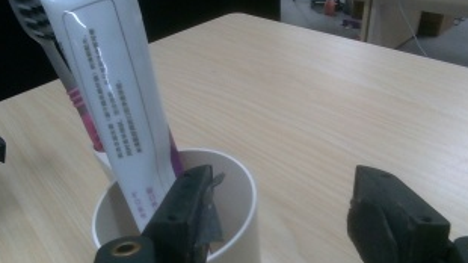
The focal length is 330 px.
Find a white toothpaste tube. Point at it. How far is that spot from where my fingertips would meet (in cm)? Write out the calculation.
Where the fingertips would meet: at (279, 186), depth: about 11.2 cm
White toothpaste tube: at (94, 15), depth: about 12.1 cm
Ahead = object depth - fingertip depth = 12.1 - 11.2 = 0.9 cm
Right of the fingertips: about -6.8 cm
Down from the fingertips: about -6.3 cm
Total distance = sqrt(ahead^2 + right^2 + down^2) = sqrt(0.9^2 + (-6.8)^2 + (-6.3)^2) = 9.3 cm
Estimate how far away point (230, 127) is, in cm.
36.2
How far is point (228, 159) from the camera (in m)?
0.175
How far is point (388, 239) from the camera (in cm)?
7.7
